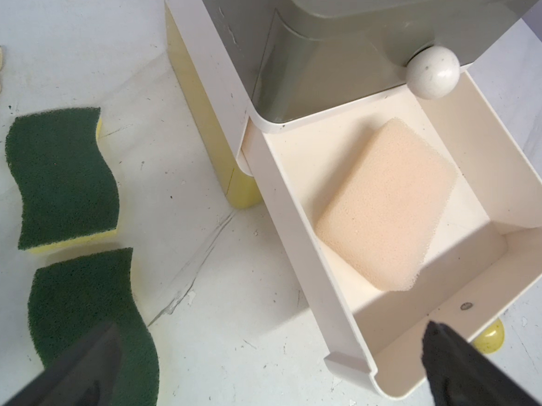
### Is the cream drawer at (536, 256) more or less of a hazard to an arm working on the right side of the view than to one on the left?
more

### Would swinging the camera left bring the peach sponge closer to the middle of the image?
no

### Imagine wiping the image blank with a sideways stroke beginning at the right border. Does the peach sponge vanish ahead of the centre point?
yes

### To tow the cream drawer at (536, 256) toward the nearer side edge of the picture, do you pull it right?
yes

